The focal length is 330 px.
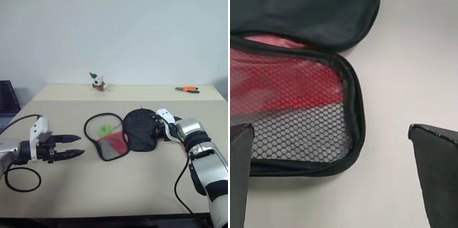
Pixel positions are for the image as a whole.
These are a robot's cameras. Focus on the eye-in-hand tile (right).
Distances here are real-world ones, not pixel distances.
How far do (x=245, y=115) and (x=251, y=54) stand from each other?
54mm

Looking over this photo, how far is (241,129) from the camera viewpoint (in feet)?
0.28

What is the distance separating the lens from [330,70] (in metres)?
0.23

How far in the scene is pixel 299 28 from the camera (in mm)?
256

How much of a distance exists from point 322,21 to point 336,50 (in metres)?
0.03

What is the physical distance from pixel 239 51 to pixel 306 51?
0.05 m

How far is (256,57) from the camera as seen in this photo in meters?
0.23

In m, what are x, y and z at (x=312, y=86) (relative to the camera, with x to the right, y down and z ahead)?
(-0.022, -0.019, 0.221)

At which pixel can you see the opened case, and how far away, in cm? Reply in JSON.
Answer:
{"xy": [248, 21], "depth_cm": 25.5}

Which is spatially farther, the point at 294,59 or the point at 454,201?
the point at 294,59

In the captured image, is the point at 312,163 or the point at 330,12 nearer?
the point at 312,163

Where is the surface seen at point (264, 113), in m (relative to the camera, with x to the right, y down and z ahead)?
(-0.049, -0.001, 0.201)

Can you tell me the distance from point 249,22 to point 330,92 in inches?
3.70

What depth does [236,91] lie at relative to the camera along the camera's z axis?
0.20m

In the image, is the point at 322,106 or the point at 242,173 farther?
the point at 322,106

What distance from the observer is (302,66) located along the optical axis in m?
0.23

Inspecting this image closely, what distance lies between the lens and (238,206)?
7.8cm

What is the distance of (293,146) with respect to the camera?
190mm
